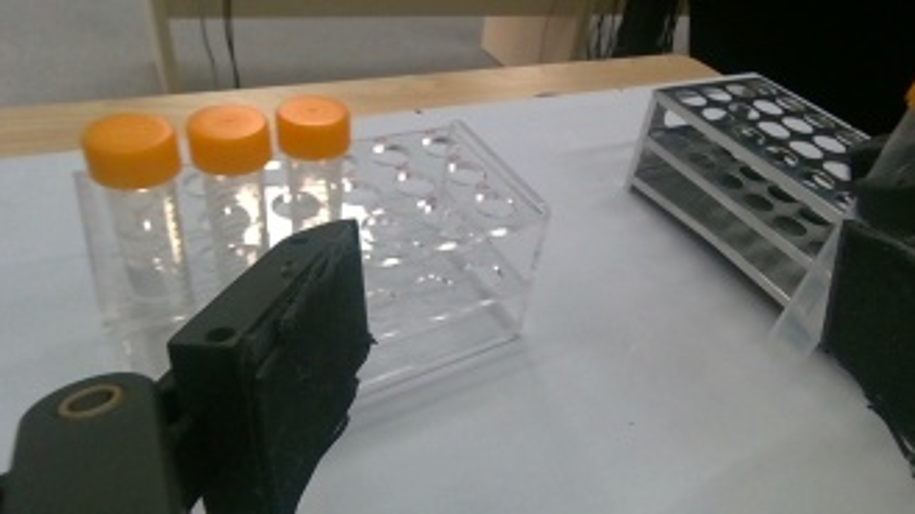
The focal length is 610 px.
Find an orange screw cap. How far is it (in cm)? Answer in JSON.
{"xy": [310, 115], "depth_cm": 17.2}
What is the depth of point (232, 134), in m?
0.158
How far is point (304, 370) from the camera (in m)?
0.077
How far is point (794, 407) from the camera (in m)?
0.282
